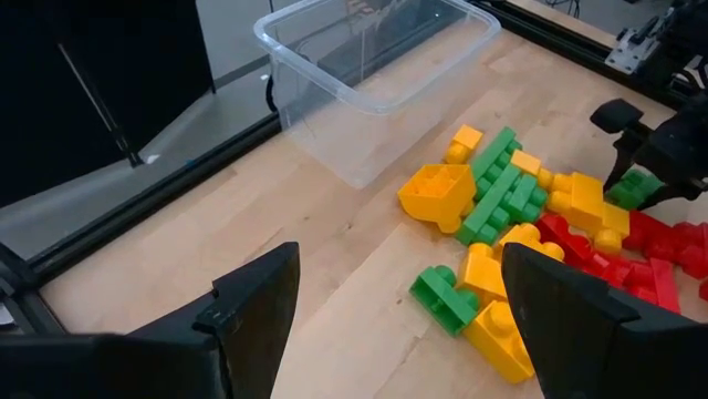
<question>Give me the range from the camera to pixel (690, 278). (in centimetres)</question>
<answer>42.1 cm</answer>
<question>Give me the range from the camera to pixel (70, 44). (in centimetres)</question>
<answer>110.2 cm</answer>
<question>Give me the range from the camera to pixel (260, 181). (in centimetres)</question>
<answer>44.1 cm</answer>
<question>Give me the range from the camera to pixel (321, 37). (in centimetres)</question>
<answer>44.4 cm</answer>
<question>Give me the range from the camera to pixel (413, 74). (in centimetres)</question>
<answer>59.8 cm</answer>
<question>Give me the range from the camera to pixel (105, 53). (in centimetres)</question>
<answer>122.4 cm</answer>
